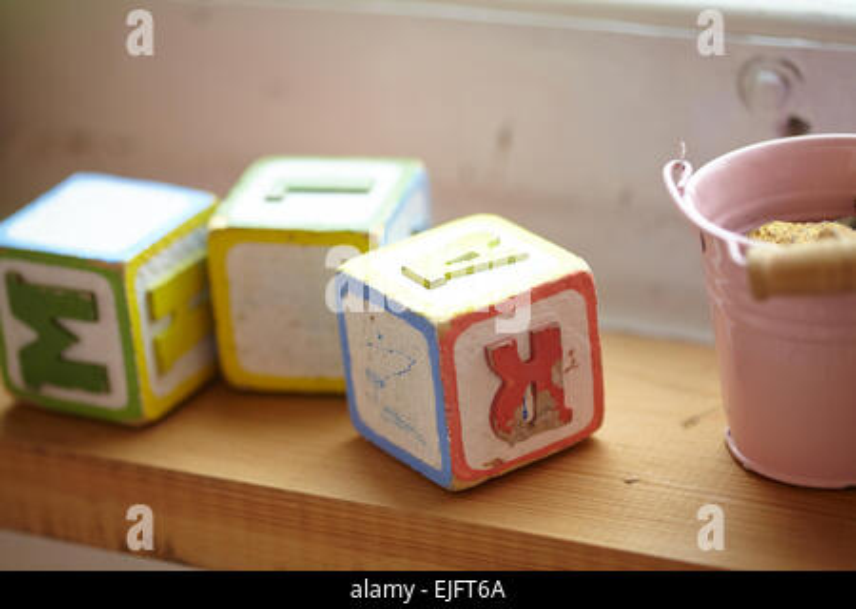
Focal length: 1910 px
Seen from the camera, the block with green trim seen at (301, 259) lies at a depth of 461 mm.
The distance of the block with green trim seen at (301, 259) from the painted wooden cube seen at (470, 349) is about 61 mm.
The z-distance from the camera to the yellow letter on block seen at (461, 259) is 441 mm.
When the surface at (788, 278) and the surface at (94, 512) are compared by camera distance, the farther is the surface at (94, 512).
The camera sees the painted wooden cube seen at (470, 349) at a depth of 420 mm.
